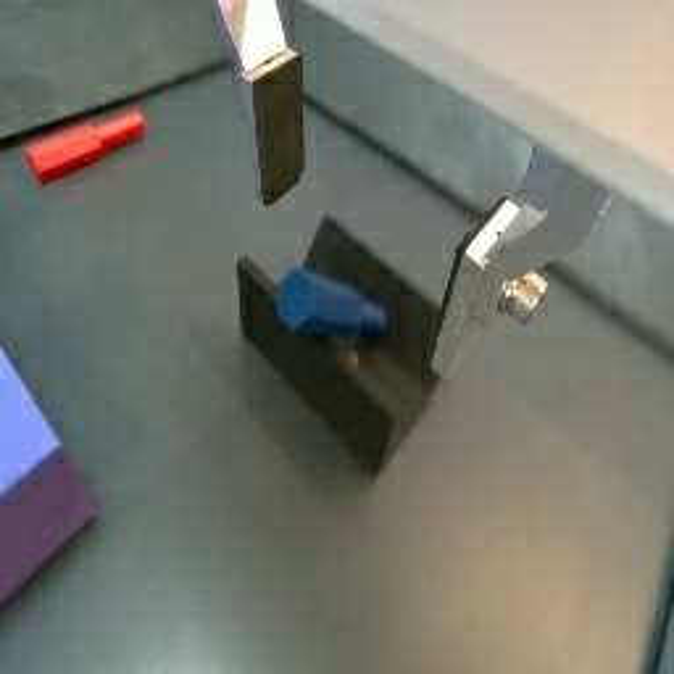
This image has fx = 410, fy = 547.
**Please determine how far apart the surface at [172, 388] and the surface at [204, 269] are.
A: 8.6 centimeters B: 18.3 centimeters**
A: 8.6 centimeters

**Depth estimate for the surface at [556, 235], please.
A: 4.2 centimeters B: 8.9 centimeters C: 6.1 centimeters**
B: 8.9 centimeters

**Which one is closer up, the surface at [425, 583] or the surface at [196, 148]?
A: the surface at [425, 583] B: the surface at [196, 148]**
A: the surface at [425, 583]

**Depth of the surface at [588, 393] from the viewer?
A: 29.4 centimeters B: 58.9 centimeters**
A: 29.4 centimeters

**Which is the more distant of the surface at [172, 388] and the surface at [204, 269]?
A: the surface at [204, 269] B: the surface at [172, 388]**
A: the surface at [204, 269]

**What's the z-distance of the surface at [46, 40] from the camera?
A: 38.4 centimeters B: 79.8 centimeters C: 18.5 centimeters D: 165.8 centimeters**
A: 38.4 centimeters

